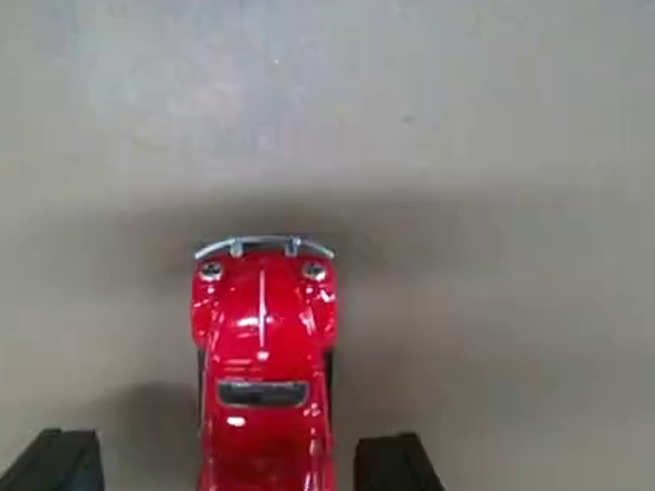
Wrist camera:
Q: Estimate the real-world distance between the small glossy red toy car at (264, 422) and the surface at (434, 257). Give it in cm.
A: 7.6 cm
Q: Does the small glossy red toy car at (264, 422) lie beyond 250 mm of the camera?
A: no
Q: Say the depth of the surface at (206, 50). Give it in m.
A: 0.180 m
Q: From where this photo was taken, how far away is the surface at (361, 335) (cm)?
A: 19.6 cm
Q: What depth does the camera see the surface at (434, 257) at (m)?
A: 0.194 m
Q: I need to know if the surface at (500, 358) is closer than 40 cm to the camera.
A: yes
